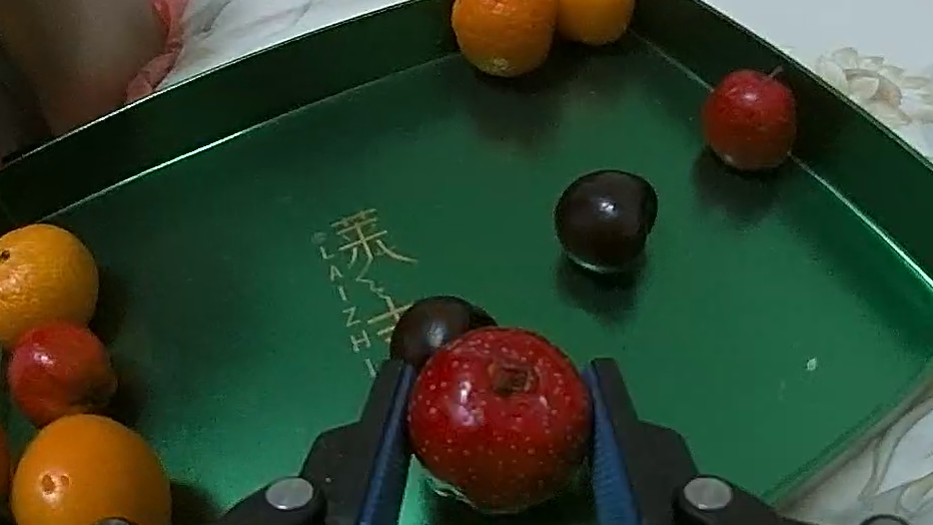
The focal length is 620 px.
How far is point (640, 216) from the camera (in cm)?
15.7
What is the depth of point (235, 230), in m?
0.20
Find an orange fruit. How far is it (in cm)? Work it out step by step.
Pixel: (506, 12)
Edge pixels: (453, 6), (554, 29)
Size in pixels = √((554 − 453)² + (29 − 6)²) = 104 px
Real size ≈ 4.0 cm
Distance from the camera = focal length × real size / size in pixels = 620 × 4.0 / 104 = 23.8 cm
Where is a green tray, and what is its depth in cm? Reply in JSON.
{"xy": [272, 206], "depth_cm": 20.3}
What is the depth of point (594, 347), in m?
0.15
